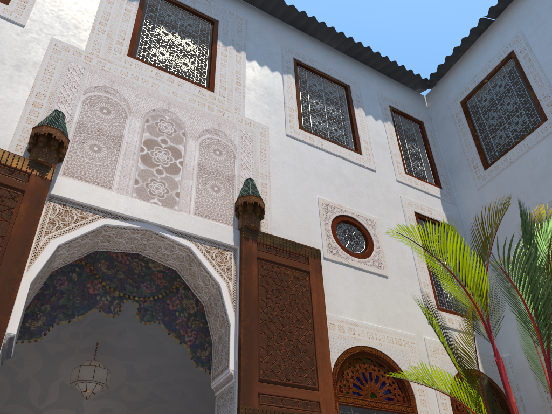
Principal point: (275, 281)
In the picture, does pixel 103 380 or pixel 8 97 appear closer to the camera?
pixel 8 97

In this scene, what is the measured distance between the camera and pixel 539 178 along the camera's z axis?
3.79 meters

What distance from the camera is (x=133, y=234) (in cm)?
268

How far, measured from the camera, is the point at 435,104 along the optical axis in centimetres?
518

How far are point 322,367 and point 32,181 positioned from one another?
182 centimetres

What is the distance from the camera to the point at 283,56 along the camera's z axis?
4.29 m

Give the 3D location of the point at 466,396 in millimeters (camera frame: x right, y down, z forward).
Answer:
(917, 554, 2279)

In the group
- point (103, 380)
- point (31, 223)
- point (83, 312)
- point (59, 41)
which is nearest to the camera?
point (31, 223)

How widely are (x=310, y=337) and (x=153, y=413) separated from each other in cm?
239

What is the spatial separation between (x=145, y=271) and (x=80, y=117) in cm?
99

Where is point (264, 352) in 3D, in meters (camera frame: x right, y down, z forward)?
(-0.06, 0.38, 2.56)

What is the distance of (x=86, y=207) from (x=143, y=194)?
0.35 m

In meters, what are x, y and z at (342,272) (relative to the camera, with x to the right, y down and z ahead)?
(0.46, -0.06, 3.27)

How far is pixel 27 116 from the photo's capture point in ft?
8.63

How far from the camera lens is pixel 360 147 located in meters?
4.18

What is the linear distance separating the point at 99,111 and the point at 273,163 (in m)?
1.22

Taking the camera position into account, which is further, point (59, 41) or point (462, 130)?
point (462, 130)

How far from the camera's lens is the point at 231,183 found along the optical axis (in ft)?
10.4

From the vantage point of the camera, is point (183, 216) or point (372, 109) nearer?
point (183, 216)

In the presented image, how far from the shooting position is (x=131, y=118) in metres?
3.00

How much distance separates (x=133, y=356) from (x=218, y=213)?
231cm

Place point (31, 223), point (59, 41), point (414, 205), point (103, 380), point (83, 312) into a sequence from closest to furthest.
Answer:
point (31, 223) → point (83, 312) → point (59, 41) → point (103, 380) → point (414, 205)

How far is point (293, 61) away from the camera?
4.32 metres
